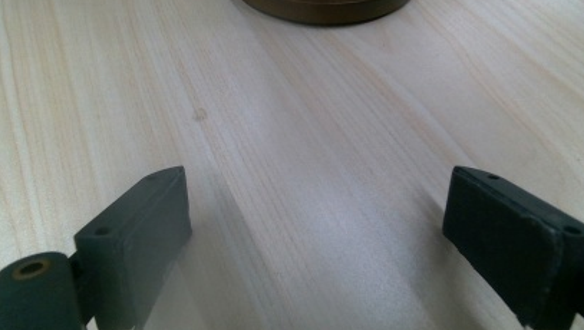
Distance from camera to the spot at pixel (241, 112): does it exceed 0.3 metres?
no
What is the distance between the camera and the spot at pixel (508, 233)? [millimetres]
66
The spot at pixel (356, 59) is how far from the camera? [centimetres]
13.7
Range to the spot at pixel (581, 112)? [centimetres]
12.4
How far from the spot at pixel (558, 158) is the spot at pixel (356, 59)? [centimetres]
8.5
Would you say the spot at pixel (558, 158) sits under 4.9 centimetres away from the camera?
no
